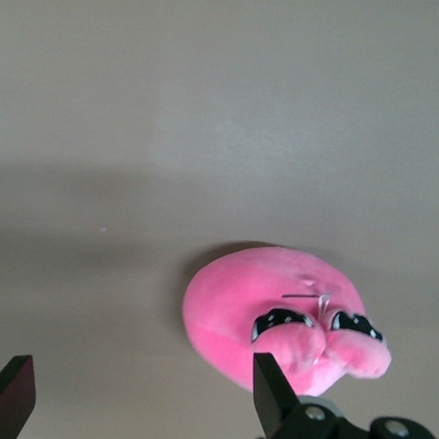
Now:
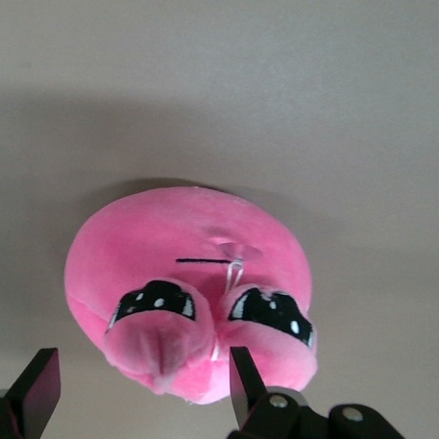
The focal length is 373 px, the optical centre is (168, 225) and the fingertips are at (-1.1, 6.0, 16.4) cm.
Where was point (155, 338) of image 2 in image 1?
[295, 338]
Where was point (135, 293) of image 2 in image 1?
[265, 316]
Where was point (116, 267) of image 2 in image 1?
[241, 302]
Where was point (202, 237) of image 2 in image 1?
[295, 280]
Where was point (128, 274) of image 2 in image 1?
[249, 306]
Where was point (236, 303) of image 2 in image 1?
[333, 320]
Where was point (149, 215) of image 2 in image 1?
[256, 266]
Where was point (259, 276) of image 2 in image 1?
[338, 305]
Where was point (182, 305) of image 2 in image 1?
[303, 320]
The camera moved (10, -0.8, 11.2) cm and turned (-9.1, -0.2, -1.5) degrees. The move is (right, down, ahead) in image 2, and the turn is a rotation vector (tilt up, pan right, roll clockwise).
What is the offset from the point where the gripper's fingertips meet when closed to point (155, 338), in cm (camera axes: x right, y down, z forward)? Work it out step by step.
Match in image 1: (295, 338)
Lens distortion: small
Corrected for the turn = (295, 338) rotated by (9.1, 0.2, 1.5) degrees = (290, 279)
Parallax in x = 290 - 155 = 135 px
Pixels from centre = 290 - 168 = 122 px
Depth = (focal length * move right - pixels from centre * move ahead) / parallax = (373 * 10 - 122 * 11.2) / 135 = (3730 - 1366.4) / 135 = 2363.6 / 135 = 17.5 cm
Right of the camera = (x - centre x) * depth / focal length = (155 - 168) * 17.5 / 373 = -0.6 cm
Down from the camera = (y - centre y) * depth / focal length = (338 - 225) * 17.5 / 373 = 5.3 cm
From the fingertips = (right, down, depth) - fingertips = (-0.6, 5.3, 17.5) - (-1.1, 6.0, 16.4) = (0.5, -0.7, 1.1) cm
Would closing now pinch that exact spot? maybe
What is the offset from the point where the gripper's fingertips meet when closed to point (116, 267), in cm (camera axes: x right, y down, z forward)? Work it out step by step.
Match in image 1: (241, 302)
Lens distortion: small
Corrected for the turn = (241, 302) rotated by (9.1, 0.2, 1.5) degrees = (240, 244)
Parallax in x = 240 - 116 = 124 px
Pixels from centre = 240 - 168 = 72 px
Depth = (focal length * move right - pixels from centre * move ahead) / parallax = (373 * 10 - 72 * 11.2) / 124 = (3730 - 806.4) / 124 = 2923.6 / 124 = 23.6 cm
Right of the camera = (x - centre x) * depth / focal length = (116 - 168) * 23.6 / 373 = -3.3 cm
Down from the camera = (y - centre y) * depth / focal length = (267 - 225) * 23.6 / 373 = 2.7 cm
From the fingertips = (right, down, depth) - fingertips = (-3.3, 2.7, 23.6) - (-1.1, 6.0, 16.4) = (-2.2, -3.3, 7.2) cm
Would closing now pinch that exact spot? no
